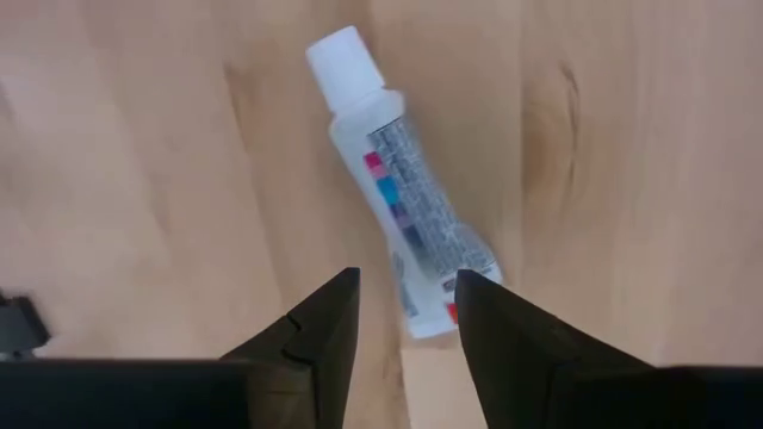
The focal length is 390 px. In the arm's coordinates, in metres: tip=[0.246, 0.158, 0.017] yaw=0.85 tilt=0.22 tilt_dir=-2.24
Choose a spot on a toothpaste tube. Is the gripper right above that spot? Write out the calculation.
Toothpaste tube: pixel (397, 196)
Going straight down, the gripper lands at: (421, 260)
Error right in the picture ≈ -0.008 m
Error up in the picture ≈ 0.021 m
Picture right, in the arm's axes = (cos(yaw), sin(yaw)) = (cos(0.85), sin(0.85)) = (0.660, 0.751)
Picture up, in the arm's axes = (-sin(yaw), cos(yaw)) = (-0.751, 0.660)
Move = error right × picture right + error up × picture up = -0.008 × (0.660, 0.751) + 0.021 × (-0.751, 0.660) = (-0.021, 0.008) m
New position = tip + move = (0.246, 0.158) + (-0.021, 0.008) = (0.225, 0.166) m
Length of the move = √((-0.021)² + 0.008²) = 0.022 m
Lined up (within 0.02 m)? 0.022 ≥ 0.02, so no
